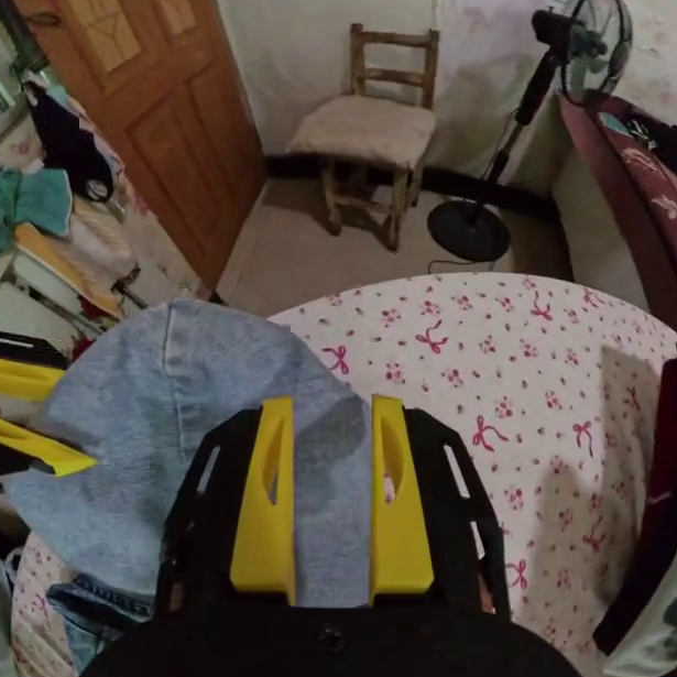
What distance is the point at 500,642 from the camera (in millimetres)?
33

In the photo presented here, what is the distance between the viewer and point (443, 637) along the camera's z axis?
3.5cm

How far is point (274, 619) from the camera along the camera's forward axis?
1.51 inches

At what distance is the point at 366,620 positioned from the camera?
39 mm

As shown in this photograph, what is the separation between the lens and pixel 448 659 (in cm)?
3.1

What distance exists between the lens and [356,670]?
30 millimetres

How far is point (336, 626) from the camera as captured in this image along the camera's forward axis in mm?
38

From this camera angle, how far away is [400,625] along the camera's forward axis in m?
0.04
